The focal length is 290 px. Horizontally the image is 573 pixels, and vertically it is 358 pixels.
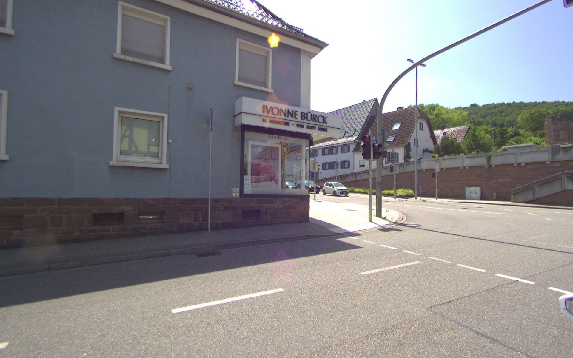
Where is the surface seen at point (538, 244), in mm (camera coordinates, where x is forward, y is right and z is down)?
(7103, 6036, 1466)

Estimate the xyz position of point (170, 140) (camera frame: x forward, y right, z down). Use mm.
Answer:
(8361, -3362, -1098)

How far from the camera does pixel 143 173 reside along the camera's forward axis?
797cm

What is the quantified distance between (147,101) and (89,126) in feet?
5.06

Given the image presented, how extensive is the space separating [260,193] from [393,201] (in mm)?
14895

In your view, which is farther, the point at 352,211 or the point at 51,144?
the point at 352,211

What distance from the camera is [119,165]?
7.69 metres

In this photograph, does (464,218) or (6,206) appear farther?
(464,218)

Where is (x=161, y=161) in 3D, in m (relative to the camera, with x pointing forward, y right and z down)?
(8.20, -3.55, -0.52)

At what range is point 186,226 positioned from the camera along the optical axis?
855cm

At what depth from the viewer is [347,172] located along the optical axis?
157 feet

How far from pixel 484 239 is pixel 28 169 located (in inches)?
439

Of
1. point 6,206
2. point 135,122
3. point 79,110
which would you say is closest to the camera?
point 6,206

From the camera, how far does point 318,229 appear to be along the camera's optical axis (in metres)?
8.93

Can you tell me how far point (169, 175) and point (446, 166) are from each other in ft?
112

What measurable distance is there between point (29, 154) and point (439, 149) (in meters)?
44.5

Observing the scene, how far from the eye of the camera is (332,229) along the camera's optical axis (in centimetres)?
902

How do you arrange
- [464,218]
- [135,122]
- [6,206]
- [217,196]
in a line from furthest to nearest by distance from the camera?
[464,218] > [217,196] > [135,122] > [6,206]

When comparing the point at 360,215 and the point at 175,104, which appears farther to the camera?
the point at 360,215

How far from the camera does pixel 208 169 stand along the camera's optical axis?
8552 mm

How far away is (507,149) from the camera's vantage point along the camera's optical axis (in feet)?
95.8

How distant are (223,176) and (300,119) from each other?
10.5ft

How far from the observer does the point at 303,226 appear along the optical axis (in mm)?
9317
